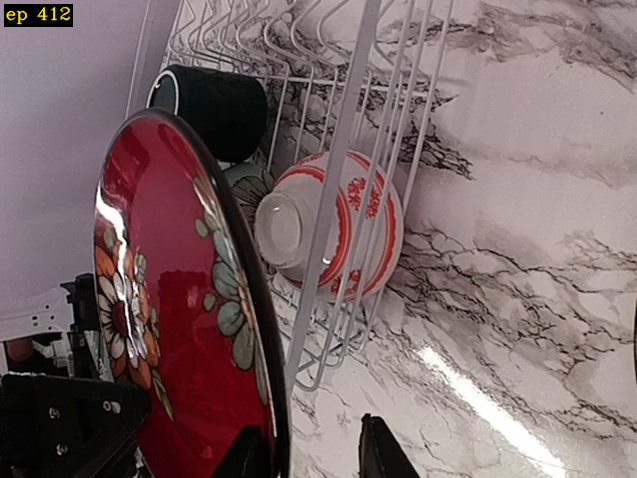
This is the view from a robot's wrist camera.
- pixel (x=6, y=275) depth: 61.0 centimetres.
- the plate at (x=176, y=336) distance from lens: 14.0 centimetres.
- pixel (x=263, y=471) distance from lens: 8.0 centimetres.
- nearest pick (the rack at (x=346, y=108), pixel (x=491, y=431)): The rack at (x=346, y=108).
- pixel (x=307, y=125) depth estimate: 34.4 centimetres.
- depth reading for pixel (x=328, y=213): 18.5 centimetres.
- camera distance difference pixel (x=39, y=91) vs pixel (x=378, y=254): 25.7 centimetres.
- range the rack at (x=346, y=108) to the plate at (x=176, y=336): 12.1 centimetres.
